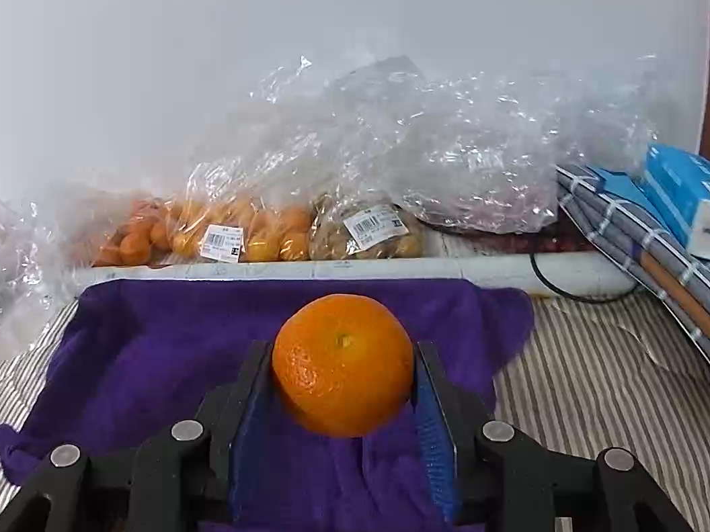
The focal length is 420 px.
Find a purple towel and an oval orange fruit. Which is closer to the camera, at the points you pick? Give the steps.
Purple towel: at (138, 359), depth ≈ 32.4 cm
Oval orange fruit: at (343, 355), depth ≈ 10.4 cm
Depths: 10.4 < 32.4
Closer: oval orange fruit
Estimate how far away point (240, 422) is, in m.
0.079
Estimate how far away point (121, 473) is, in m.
0.064
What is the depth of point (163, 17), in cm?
38.6
